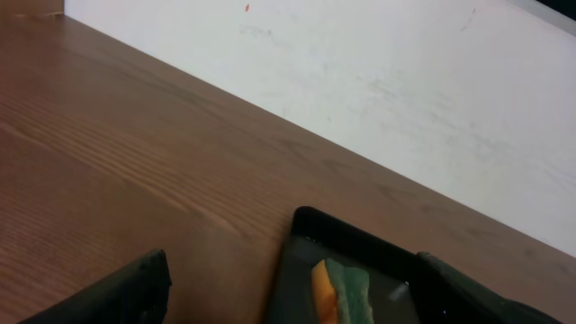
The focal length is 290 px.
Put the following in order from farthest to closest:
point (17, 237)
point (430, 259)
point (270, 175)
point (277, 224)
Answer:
point (270, 175) → point (277, 224) → point (17, 237) → point (430, 259)

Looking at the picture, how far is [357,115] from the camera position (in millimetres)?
586

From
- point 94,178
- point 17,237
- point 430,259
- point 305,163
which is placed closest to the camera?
point 430,259

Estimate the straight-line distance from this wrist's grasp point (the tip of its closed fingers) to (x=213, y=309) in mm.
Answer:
186

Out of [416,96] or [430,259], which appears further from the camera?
[416,96]

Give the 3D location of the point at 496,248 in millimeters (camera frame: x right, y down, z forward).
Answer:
(386, 161, 542)

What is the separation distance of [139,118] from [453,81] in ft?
1.750

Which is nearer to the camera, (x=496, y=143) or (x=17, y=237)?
(x=17, y=237)

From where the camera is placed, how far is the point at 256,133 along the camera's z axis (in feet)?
1.709

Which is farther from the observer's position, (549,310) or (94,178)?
(549,310)

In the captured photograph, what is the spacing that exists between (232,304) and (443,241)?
0.384 metres

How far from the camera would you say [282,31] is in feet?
1.758

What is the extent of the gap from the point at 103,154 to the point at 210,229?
154mm

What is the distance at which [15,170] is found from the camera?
0.272m

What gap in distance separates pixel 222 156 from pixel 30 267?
9.74 inches

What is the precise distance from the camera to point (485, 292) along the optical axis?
6.7cm

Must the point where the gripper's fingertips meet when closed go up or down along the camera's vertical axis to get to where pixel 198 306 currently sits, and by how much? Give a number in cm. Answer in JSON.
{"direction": "down", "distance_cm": 8.5}

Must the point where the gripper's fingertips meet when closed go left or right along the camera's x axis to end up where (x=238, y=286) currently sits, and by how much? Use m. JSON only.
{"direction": "left", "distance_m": 0.048}

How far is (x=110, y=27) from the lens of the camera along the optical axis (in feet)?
1.953

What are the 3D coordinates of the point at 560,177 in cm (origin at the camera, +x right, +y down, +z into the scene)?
(54.6, 3.0, 58.5)

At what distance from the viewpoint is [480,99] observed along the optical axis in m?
0.538

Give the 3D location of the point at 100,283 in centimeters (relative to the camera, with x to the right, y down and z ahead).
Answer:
(-4.5, 2.9, 6.8)

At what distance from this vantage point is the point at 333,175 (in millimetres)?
510

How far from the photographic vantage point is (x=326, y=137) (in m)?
0.620

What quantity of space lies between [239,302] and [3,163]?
0.847 feet

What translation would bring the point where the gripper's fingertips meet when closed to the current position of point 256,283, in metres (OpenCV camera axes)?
(-0.032, 0.082, 0.186)

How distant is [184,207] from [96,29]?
20.48 inches
